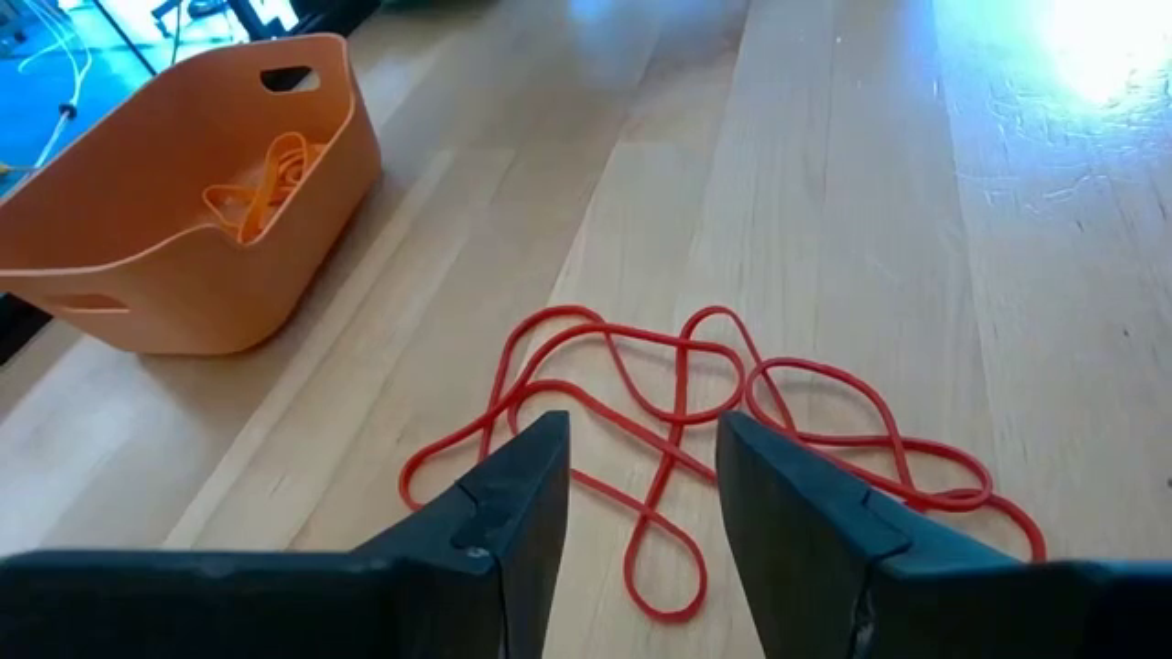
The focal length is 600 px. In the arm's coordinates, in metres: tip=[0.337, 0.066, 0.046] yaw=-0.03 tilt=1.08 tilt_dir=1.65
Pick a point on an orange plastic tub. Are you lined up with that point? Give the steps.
Orange plastic tub: pixel (149, 301)
Spot straight below the gripper: (675, 555)
Offset right in the image ≈ -0.162 m
Offset up in the image ≈ 0.077 m
Image right, in the arm's axes = (cos(yaw), sin(yaw)) = (cos(-0.03), sin(-0.03)) = (1.000, -0.030)
Image up, in the arm's axes = (-sin(yaw), cos(yaw)) = (0.030, 1.000)
Move = offset right × image right + offset up × image up = -0.162 × (1.000, -0.030) + 0.077 × (0.030, 1.000) = (-0.160, 0.082) m
Goal = tip + move = (0.337, 0.066) + (-0.160, 0.082) = (0.177, 0.148) m
Distance to move = √((-0.160)² + 0.082²) = 0.180 m
Lined up (within 0.02 m)? 0.180 ≥ 0.02, so no
